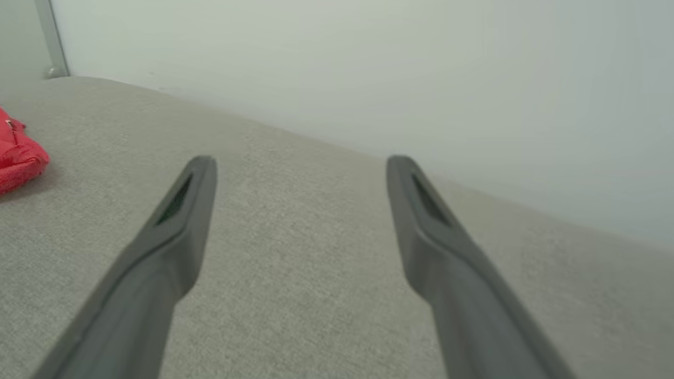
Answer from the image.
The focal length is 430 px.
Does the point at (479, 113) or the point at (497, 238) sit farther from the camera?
the point at (479, 113)
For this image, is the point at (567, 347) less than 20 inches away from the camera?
yes
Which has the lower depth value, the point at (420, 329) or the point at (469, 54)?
the point at (420, 329)
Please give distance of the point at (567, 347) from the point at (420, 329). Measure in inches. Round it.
roughly 4 inches
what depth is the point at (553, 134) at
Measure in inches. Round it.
roughly 22 inches
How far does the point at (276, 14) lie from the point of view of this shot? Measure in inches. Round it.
roughly 24 inches
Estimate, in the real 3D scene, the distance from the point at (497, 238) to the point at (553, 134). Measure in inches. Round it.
roughly 10 inches
